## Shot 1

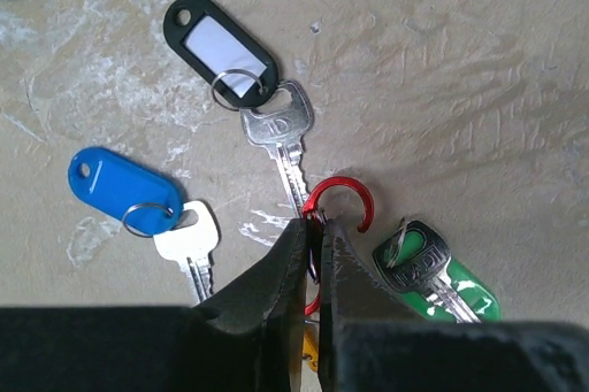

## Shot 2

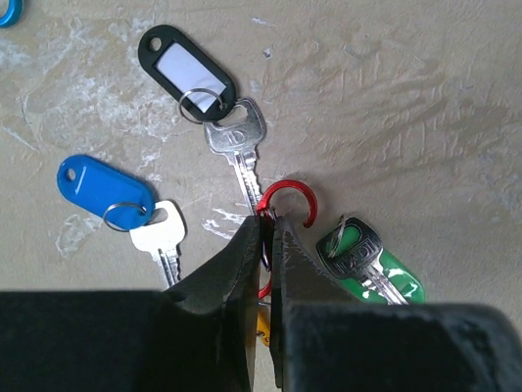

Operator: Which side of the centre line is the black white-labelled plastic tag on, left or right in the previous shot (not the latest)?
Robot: left
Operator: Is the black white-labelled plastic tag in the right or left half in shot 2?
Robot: left
